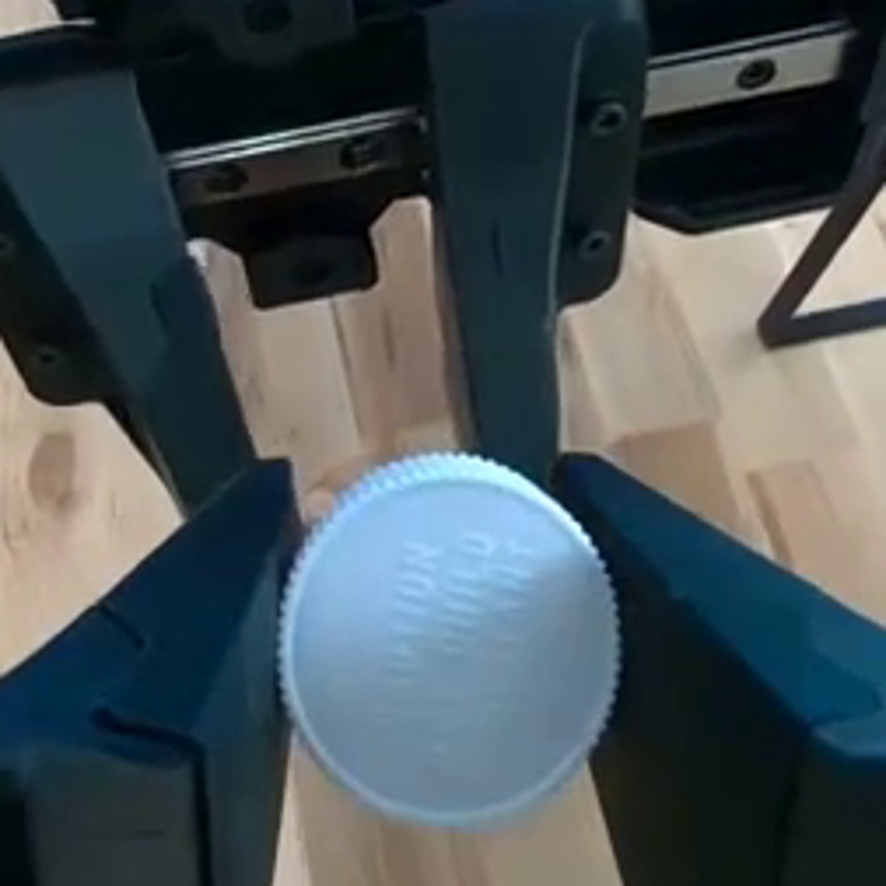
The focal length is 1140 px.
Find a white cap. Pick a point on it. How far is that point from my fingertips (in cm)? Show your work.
Where the fingertips would meet: pixel (437, 504), depth ≈ 10.9 cm
White cap: pixel (450, 607), depth ≈ 8.5 cm
Ahead = object depth - fingertip depth = 8.5 - 10.9 = -2.4 cm
Right of the fingertips ≈ -0.1 cm
Down from the fingertips ≈ 0.4 cm
Straight-line distance = sqrt(ahead^2 + right^2 + down^2) = sqrt((-2.4)^2 + (-0.1)^2 + 0.4^2) = 2.4 cm
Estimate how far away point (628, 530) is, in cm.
8.7
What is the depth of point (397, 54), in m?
0.16
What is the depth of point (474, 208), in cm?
15.0
